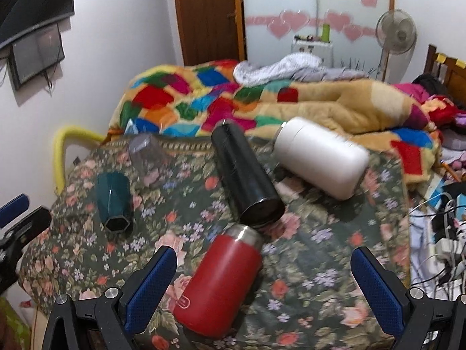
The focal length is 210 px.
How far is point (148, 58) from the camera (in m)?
1.63
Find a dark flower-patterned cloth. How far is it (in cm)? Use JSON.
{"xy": [304, 324], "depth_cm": 19.1}
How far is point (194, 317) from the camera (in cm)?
15.5
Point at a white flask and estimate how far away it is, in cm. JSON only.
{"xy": [332, 163], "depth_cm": 25.6}
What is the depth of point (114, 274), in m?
0.23
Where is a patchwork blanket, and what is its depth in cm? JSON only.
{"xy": [174, 99], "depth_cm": 70.6}
